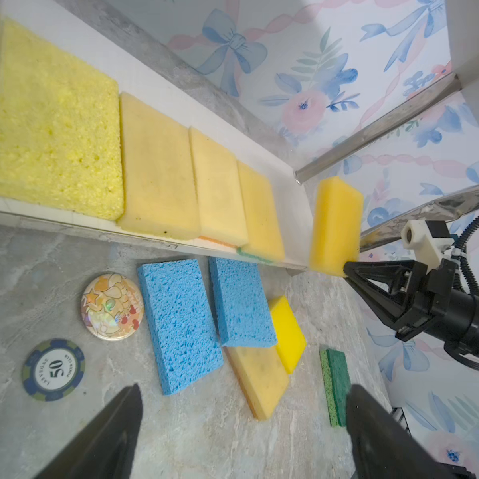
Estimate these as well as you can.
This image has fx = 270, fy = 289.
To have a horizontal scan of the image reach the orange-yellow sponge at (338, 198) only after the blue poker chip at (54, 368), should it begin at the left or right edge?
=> Left.
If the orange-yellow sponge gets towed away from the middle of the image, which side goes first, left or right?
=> Right.
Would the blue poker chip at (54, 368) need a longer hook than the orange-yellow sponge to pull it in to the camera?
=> No.
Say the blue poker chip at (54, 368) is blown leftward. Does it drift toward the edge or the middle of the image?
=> The edge.
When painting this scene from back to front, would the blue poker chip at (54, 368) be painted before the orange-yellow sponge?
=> No.
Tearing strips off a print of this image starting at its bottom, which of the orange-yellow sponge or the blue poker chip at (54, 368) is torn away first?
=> The blue poker chip.
